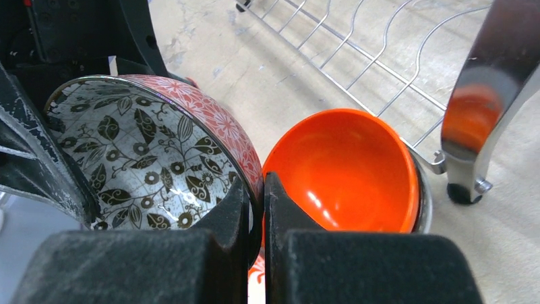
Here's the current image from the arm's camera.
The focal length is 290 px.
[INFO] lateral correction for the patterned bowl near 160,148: Left by 2.1 in.
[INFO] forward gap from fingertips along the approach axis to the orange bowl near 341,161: 1.8 in.
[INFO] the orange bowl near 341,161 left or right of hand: Right.
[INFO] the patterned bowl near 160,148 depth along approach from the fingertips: 0.7 in.
